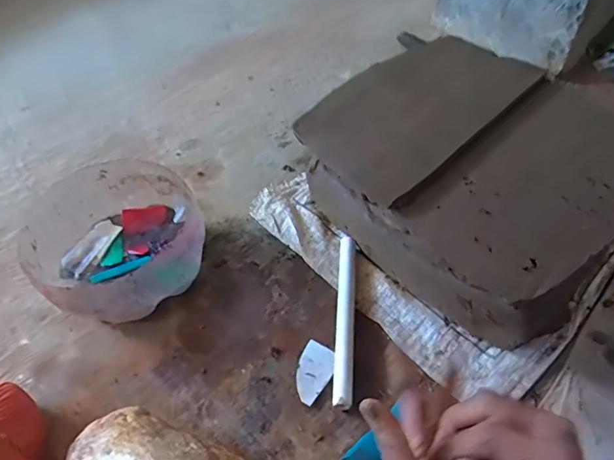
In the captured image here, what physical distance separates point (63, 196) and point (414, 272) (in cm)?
57.2

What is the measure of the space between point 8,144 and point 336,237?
0.708 metres

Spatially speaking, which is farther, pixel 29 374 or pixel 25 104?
pixel 25 104

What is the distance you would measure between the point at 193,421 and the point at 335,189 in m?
0.370

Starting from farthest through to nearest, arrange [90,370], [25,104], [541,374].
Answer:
[25,104] > [90,370] > [541,374]

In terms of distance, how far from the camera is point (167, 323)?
0.695 meters

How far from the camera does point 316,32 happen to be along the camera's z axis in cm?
117.6

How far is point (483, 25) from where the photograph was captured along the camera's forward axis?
1.079 m

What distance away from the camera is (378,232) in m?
0.630

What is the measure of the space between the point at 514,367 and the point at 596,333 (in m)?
0.135

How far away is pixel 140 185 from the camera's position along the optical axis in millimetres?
783

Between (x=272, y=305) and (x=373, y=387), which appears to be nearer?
(x=373, y=387)

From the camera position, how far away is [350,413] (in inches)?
23.29

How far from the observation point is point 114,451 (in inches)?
18.51

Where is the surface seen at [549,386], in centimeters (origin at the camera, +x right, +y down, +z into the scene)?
(31.9, 20.6, 58.1)

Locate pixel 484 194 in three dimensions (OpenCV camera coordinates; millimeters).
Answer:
(226, -45, 569)

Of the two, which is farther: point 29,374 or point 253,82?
point 253,82

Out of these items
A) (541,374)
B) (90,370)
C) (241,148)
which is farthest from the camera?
(241,148)

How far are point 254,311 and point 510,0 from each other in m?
0.866

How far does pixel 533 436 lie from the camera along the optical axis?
11.43 inches

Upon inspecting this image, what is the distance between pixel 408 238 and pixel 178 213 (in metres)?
0.409

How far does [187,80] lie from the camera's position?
1.064 metres

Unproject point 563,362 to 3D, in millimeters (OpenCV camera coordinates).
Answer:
(348, 181, 597)
